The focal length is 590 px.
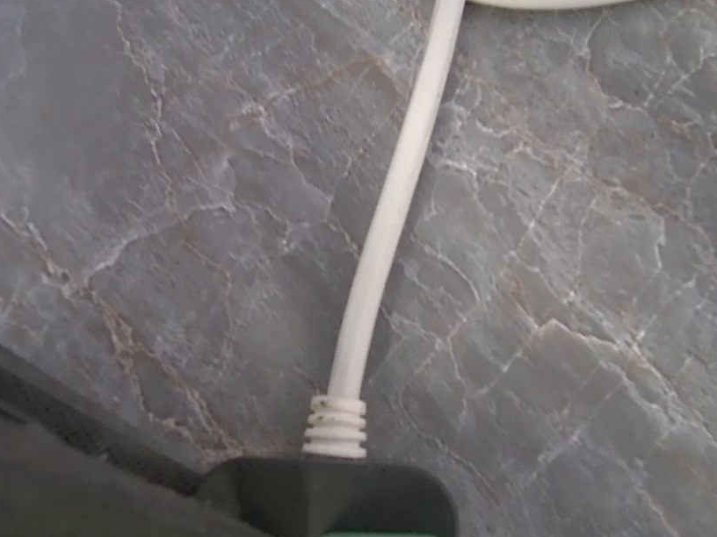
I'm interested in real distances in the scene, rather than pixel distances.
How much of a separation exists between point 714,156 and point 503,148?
0.054 metres

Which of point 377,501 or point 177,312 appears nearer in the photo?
point 377,501

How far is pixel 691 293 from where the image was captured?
0.144m

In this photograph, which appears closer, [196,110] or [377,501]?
[377,501]

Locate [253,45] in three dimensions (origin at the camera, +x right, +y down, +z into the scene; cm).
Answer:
(-2.7, -5.3, 16.3)

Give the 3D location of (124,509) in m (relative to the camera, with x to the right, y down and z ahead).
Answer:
(-0.028, 0.027, 0.069)

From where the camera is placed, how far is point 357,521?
104 mm

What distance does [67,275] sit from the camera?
0.479ft

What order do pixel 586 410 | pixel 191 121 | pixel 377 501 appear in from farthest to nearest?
pixel 191 121 > pixel 586 410 > pixel 377 501

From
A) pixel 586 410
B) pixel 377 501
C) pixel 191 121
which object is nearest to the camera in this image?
pixel 377 501

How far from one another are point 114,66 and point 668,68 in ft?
0.472

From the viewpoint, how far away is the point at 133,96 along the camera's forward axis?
0.159 meters

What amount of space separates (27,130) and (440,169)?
10.5 centimetres

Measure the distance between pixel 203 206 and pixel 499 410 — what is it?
0.086 m

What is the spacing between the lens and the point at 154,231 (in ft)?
0.489

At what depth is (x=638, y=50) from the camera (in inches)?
6.39

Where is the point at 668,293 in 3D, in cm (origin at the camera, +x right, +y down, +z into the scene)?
(7.6, 0.6, 14.4)

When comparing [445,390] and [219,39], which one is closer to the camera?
[445,390]

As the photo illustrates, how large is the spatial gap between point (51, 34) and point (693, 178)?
169 millimetres

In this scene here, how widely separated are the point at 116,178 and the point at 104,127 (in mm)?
14

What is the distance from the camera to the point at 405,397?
137 mm

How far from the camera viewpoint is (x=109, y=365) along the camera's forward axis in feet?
0.459

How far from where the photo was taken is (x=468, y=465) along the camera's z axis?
13.3 centimetres
